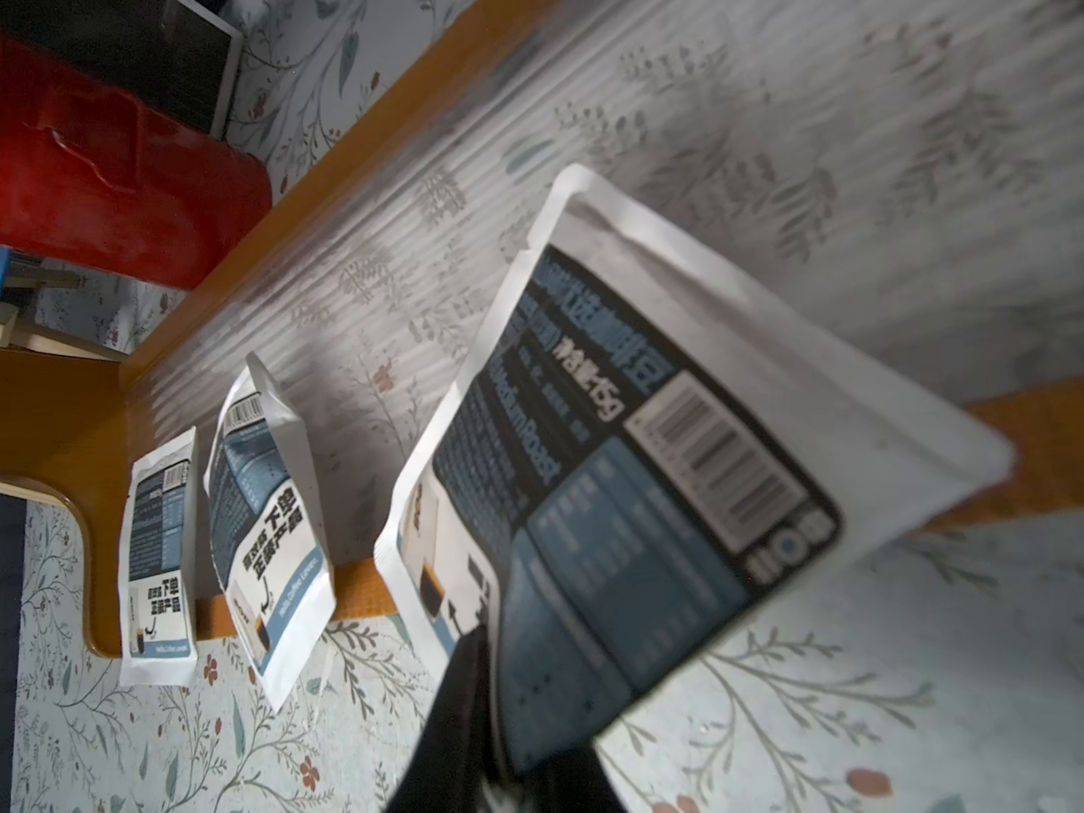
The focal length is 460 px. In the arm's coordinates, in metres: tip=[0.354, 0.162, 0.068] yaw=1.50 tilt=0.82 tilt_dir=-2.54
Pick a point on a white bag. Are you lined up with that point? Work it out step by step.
White bag: at (261, 481)
Going straight down, the gripper lands at: (614, 597)
Gap right in the picture ~ -0.133 m
Gap up in the picture ~ 0.032 m
Picture right, in the arm's axes = (cos(yaw), sin(yaw)) = (cos(1.50), sin(1.50)) = (0.071, 0.997)
Picture up, in the arm's axes = (-sin(yaw), cos(yaw)) = (-0.997, 0.071)
Move = gap right * picture right + gap up * picture up = -0.133 * (0.071, 0.997) + 0.032 * (-0.997, 0.071) = (-0.041, -0.130) m
New position = tip + move = (0.354, 0.162) + (-0.041, -0.130) = (0.313, 0.032) m
Length of the move = sqrt((-0.041)**2 + (-0.130)**2) = 0.136 m
Lined up (within 0.02 m)? 0.136 >= 0.02, so no
